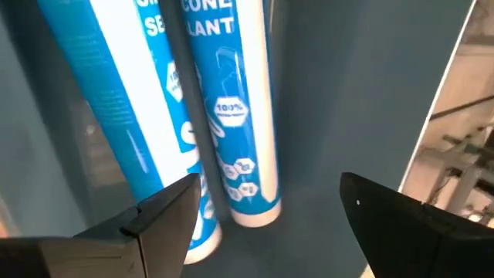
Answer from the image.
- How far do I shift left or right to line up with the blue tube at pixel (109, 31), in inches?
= 2.6 to the left
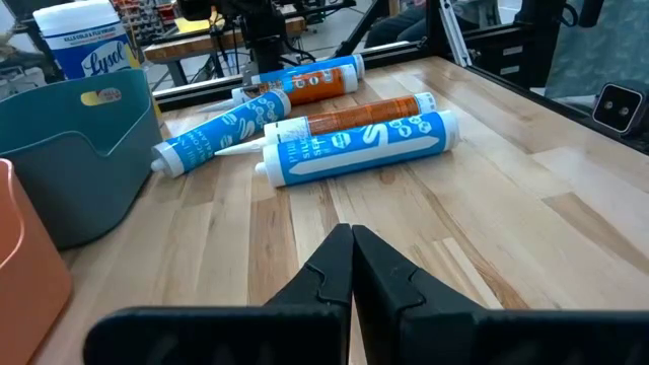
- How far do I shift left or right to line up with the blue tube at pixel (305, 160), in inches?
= 1.3 to the left
